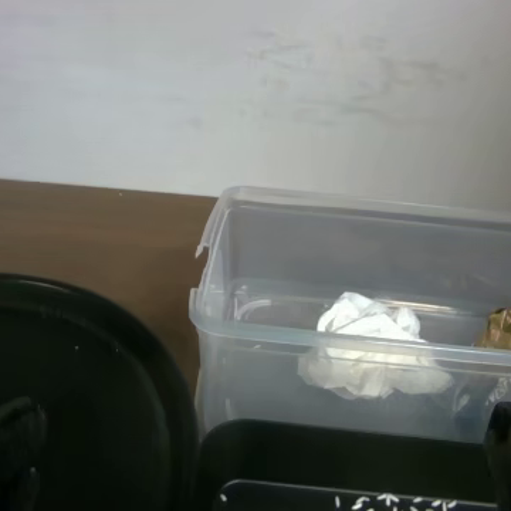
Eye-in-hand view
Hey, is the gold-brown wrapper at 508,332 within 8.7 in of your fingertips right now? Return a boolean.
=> False
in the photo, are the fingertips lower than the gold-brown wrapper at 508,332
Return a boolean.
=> True
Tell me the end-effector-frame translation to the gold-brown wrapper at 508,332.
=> 7.7 in right; 5.5 in down; 9.4 in forward
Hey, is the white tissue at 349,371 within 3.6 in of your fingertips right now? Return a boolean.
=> False
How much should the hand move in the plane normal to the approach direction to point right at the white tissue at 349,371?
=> 1.7 in right; 3.1 in down
